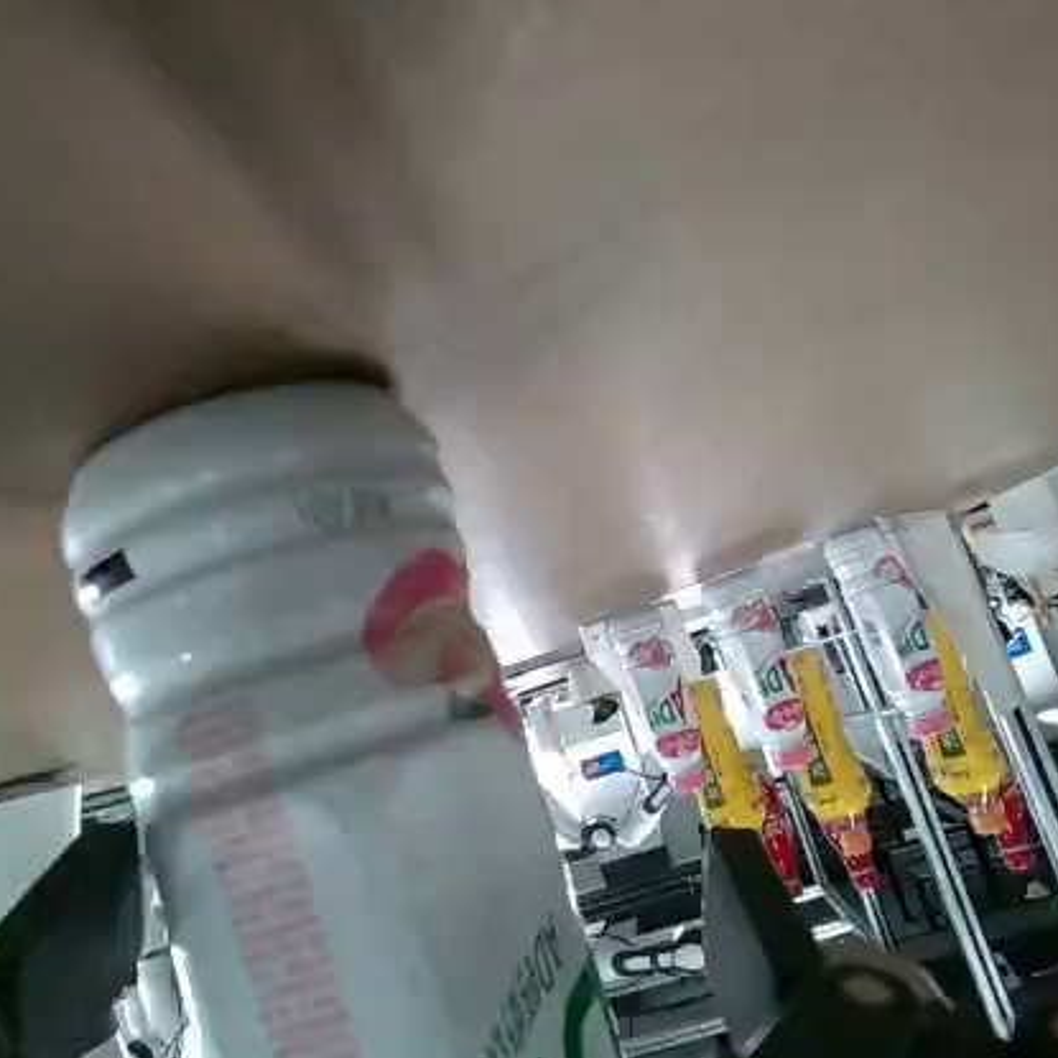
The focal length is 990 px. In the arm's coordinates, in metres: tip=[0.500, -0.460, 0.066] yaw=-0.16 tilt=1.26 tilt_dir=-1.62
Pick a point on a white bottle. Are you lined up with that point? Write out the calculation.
White bottle: pixel (378, 934)
Spot straight below the gripper: (297, 416)
Error right in the picture ≈ -0.008 m (measured parallel to the ground, though from here the point appears right of the landing spot)
Error up in the picture ≈ 0.022 m (measured parallel to the ground, though from here the point appears below the landing spot)
Picture right, in the arm's axes = (cos(yaw), sin(yaw)) = (cos(-0.16), sin(-0.16)) = (0.987, -0.159)
Picture up, in the arm's axes = (-sin(yaw), cos(yaw)) = (0.159, 0.987)
Move = error right × picture right + error up × picture up = -0.008 × (0.987, -0.159) + 0.022 × (0.159, 0.987) = (-0.004, 0.023) m
Goal = tip + move = (0.500, -0.460) + (-0.004, 0.023) = (0.496, -0.437) m
Length of the move = √((-0.004)² + 0.023²) = 0.023 m
Lined up (within 0.02 m)? 0.023 ≥ 0.02, so no
